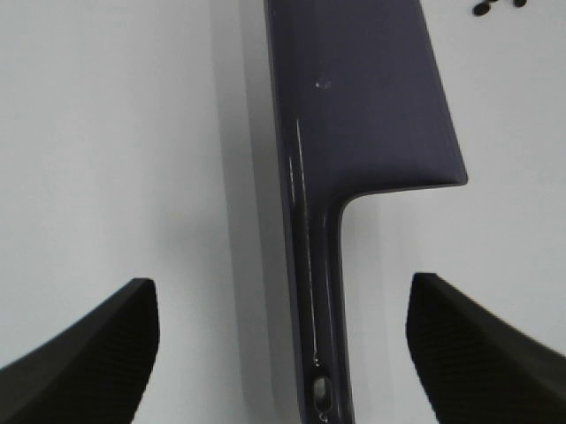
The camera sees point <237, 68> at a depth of 26.1 cm.
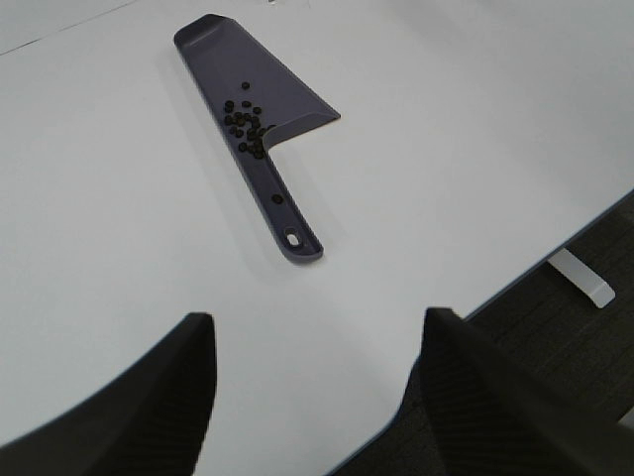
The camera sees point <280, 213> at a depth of 40.1 cm.
